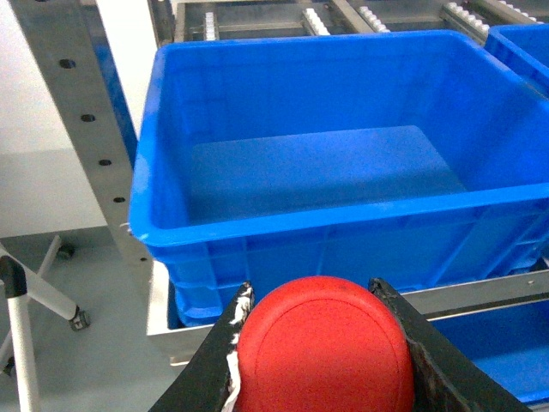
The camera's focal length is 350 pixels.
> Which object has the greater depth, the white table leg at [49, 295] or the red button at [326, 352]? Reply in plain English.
The white table leg is further away.
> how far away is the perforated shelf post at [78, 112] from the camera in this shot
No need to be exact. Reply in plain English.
Looks like 31 cm.
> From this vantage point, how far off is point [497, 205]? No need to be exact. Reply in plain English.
Point [497, 205] sits about 28 cm away.
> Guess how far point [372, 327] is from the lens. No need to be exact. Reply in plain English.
Close to 7 cm.
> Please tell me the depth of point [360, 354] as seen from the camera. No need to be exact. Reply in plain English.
7 cm, roughly.
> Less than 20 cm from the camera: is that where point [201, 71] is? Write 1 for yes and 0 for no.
0
